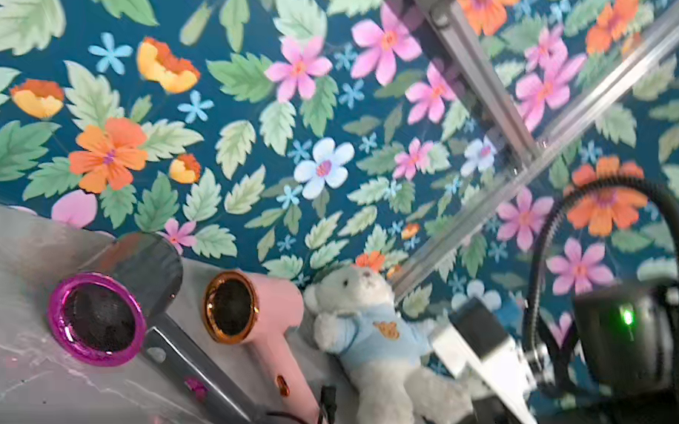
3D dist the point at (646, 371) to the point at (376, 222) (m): 0.492
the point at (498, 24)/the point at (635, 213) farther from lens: point at (635, 213)
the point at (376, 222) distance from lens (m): 0.779
